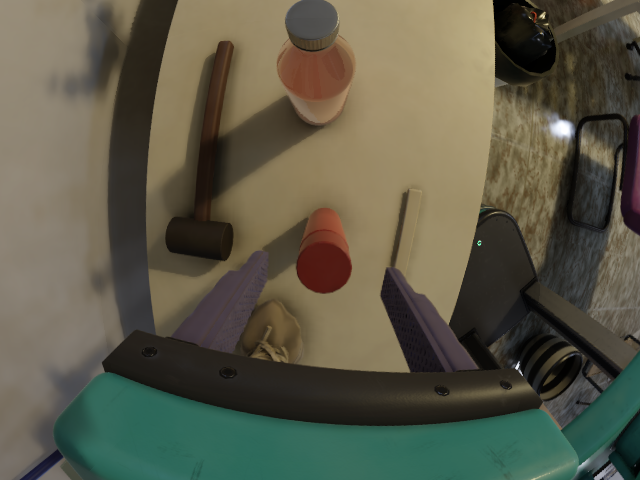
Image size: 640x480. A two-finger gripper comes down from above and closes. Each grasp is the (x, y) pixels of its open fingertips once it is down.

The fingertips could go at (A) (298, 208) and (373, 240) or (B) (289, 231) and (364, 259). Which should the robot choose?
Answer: B

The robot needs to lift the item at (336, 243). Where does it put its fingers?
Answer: [[287, 255], [360, 256]]

